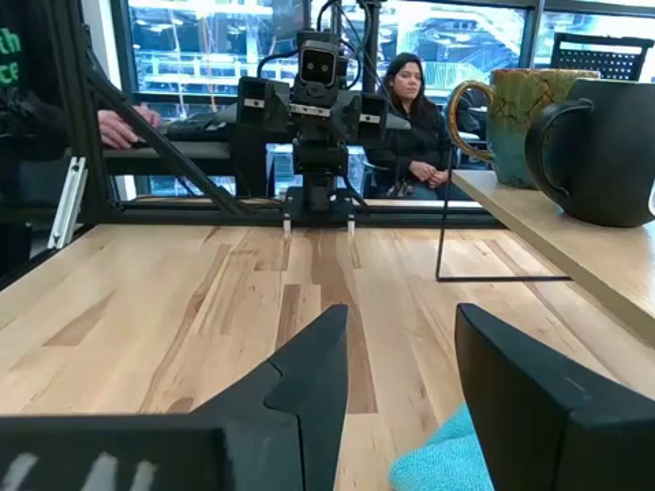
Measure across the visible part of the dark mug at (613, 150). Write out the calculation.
Actual size ≈ 10.7 cm
Opposite edges: (608, 226), (618, 80)
Size in pixels = √((618 - 608)² + (226 - 80)²) = 146 px
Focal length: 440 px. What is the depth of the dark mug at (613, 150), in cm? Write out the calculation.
Distance from the camera = focal length · actual size / size in pixels = 440 · 10.7 / 146 = 32.2 cm
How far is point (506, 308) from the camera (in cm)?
52.8
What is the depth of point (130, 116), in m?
0.680
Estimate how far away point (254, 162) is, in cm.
109.8
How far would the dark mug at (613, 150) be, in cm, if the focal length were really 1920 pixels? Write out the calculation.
Distance from the camera = focal length · actual size / size in pixels = 1920 · 10.7 / 146 = 140.7 cm
